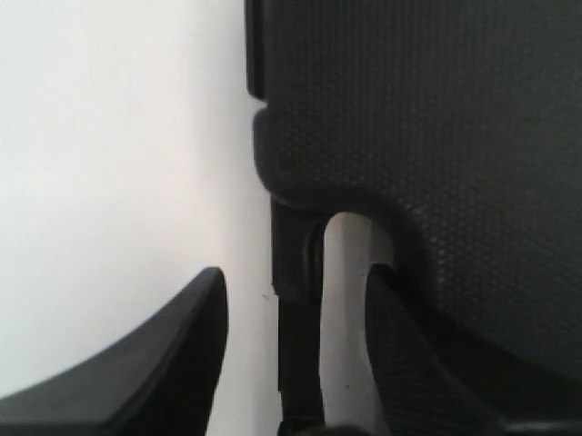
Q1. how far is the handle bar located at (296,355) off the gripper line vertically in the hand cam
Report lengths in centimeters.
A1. down 2.7

